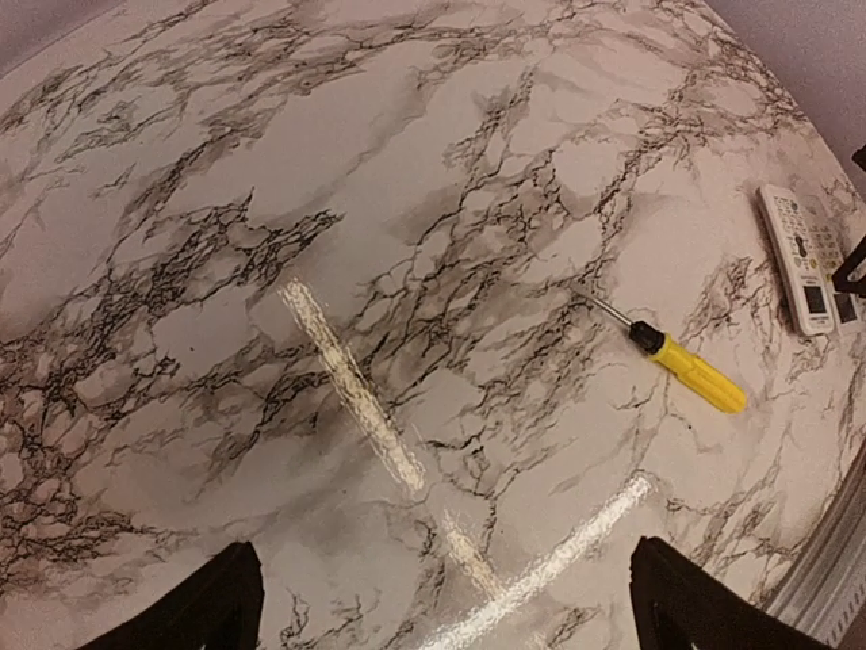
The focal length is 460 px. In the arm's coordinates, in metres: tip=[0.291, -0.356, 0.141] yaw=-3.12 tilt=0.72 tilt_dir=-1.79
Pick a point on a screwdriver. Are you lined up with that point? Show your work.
Screwdriver: pixel (693, 371)
Where the gripper would land if lowered straight down: (396, 512)
Gap right in the picture ~ 0.178 m
Gap up in the picture ~ 0.069 m
Picture right, in the arm's axes = (cos(yaw), sin(yaw)) = (cos(-3.12), sin(-3.12)) = (-1.000, -0.022)
Picture up, in the arm's axes = (-sin(yaw), cos(yaw)) = (0.022, -1.000)
Move = gap right * picture right + gap up * picture up = 0.178 * (-1.000, -0.022) + 0.069 * (0.022, -1.000) = (-0.176, -0.073) m
Target = tip + move = (0.291, -0.356) + (-0.176, -0.073) = (0.115, -0.429) m
Distance to move = sqrt((-0.176)**2 + (-0.073)**2) = 0.191 m
Lined up (within 0.02 m)? 0.191 >= 0.02, so no
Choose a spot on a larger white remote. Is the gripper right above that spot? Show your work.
Larger white remote: pixel (782, 210)
Where the gripper would land if lowered straight down: (396, 512)
Gap right in the picture ~ 0.310 m
Gap up in the picture ~ 0.201 m
Picture right, in the arm's axes = (cos(yaw), sin(yaw)) = (cos(-3.12), sin(-3.12)) = (-1.000, -0.022)
Picture up, in the arm's axes = (-sin(yaw), cos(yaw)) = (0.022, -1.000)
Move = gap right * picture right + gap up * picture up = 0.310 * (-1.000, -0.022) + 0.201 * (0.022, -1.000) = (-0.306, -0.208) m
Target = tip + move = (0.291, -0.356) + (-0.306, -0.208) = (-0.015, -0.564) m
Distance to move = sqrt((-0.306)**2 + (-0.208)**2) = 0.370 m
Lined up (within 0.02 m)? 0.370 >= 0.02, so no
